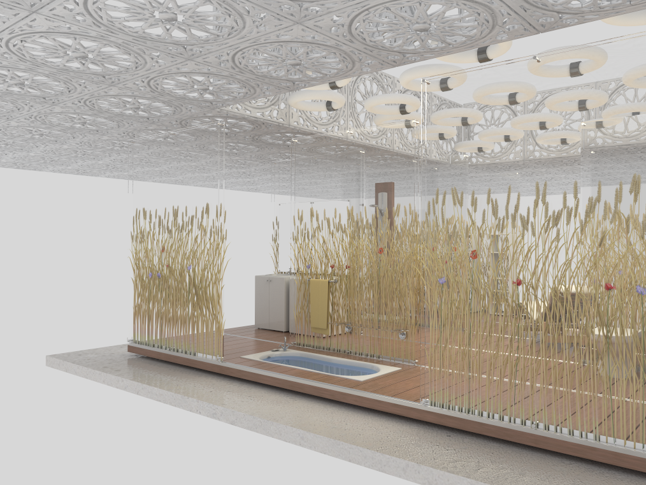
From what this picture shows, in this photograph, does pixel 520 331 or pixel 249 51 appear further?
pixel 249 51

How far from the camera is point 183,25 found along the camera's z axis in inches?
154

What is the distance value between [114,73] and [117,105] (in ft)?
4.05

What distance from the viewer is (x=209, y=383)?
5828 mm

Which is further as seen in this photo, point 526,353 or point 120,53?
point 120,53

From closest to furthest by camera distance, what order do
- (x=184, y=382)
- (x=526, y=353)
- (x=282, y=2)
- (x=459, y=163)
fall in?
1. (x=282, y=2)
2. (x=526, y=353)
3. (x=459, y=163)
4. (x=184, y=382)

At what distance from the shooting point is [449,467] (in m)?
3.67

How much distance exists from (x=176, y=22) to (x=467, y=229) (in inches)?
100

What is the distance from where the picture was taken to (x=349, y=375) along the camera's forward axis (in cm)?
572

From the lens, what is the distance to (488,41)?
4.18m

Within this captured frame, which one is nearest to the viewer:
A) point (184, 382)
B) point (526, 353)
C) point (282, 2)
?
point (282, 2)

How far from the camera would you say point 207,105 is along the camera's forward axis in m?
6.18

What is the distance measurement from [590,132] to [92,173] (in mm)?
10950

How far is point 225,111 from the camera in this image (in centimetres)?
651

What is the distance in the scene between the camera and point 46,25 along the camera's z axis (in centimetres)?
392

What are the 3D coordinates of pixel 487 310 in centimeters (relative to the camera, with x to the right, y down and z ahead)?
(120, 50, 414)

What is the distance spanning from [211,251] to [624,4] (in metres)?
4.38

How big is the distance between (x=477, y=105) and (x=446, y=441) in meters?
2.49

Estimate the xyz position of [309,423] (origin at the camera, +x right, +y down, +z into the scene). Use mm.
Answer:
(-111, 1461, 4563)

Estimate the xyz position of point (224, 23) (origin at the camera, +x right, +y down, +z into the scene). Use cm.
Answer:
(-68, -151, 389)

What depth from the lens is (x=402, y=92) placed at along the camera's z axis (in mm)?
9420

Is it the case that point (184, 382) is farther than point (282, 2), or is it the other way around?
point (184, 382)

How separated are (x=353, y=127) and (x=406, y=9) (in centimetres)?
368
